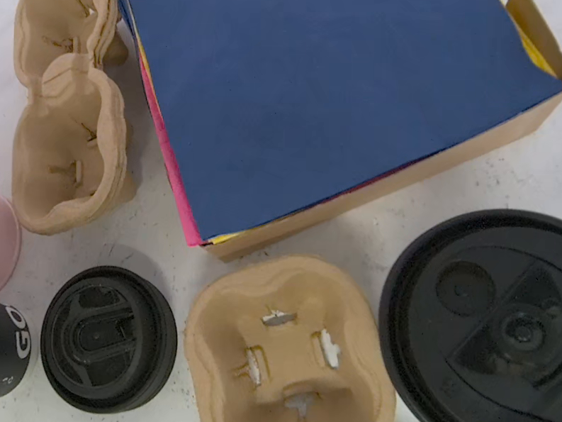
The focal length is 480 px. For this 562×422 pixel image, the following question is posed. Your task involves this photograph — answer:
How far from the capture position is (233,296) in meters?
0.289

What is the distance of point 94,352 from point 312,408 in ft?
0.451

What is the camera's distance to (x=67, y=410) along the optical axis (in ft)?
1.068

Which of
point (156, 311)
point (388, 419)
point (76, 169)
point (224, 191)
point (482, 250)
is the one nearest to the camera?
point (482, 250)

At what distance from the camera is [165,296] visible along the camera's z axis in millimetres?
337

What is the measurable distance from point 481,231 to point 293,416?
0.156 meters

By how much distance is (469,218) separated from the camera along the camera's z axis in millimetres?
215

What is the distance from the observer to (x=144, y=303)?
302 millimetres

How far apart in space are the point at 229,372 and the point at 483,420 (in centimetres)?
14.5

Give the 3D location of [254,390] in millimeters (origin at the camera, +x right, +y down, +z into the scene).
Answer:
(-20, 106, 310)

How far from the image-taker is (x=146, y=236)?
348mm

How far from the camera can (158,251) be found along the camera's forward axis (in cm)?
34.5

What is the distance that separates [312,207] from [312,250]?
0.178ft

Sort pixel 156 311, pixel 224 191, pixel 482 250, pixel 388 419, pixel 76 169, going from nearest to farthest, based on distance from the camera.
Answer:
pixel 482 250, pixel 388 419, pixel 224 191, pixel 156 311, pixel 76 169

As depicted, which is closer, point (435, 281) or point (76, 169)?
point (435, 281)

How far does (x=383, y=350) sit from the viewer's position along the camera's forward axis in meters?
0.211

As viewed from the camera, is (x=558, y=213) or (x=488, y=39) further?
(x=558, y=213)

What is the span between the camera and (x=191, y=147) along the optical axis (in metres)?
0.298

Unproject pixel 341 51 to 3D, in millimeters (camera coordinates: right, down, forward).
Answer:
(33, -90, 303)

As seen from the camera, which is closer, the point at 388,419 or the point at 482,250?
the point at 482,250

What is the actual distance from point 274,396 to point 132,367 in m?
0.091

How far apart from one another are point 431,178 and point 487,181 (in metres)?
0.030

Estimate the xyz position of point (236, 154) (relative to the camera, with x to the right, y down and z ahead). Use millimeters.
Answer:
(-29, -33, 295)
